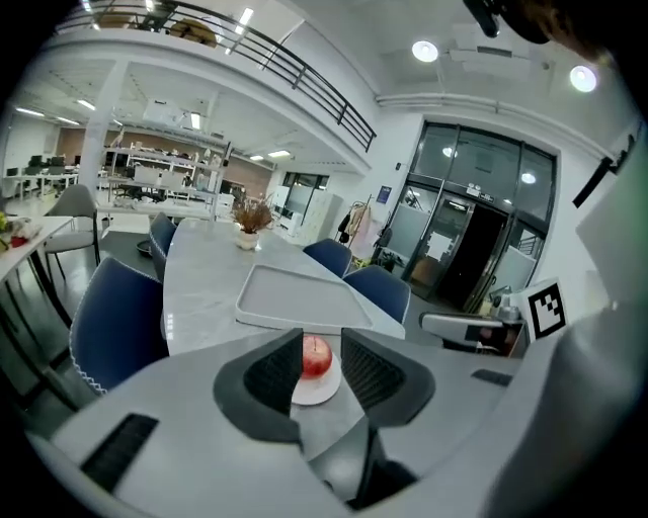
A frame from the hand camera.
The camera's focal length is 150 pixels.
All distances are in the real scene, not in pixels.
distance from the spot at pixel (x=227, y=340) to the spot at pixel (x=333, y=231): 4.5 m
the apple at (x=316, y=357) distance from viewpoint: 0.2 m
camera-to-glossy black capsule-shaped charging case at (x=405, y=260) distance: no glossy black capsule-shaped charging case visible
